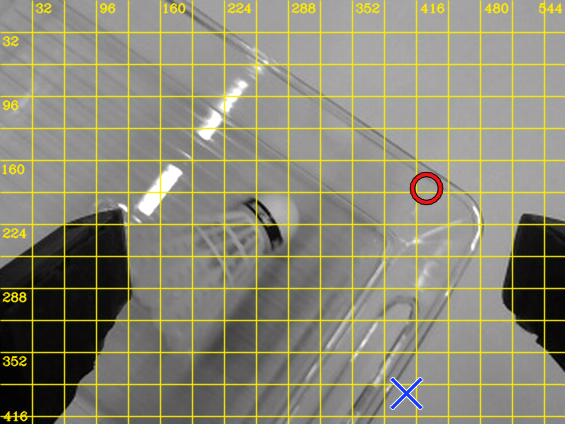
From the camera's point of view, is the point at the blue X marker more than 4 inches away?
Yes
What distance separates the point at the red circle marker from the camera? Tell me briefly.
Roughly 7.9 inches from the viewpoint.
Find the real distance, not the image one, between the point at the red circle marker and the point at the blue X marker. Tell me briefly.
My estimate is 4.0 inches.
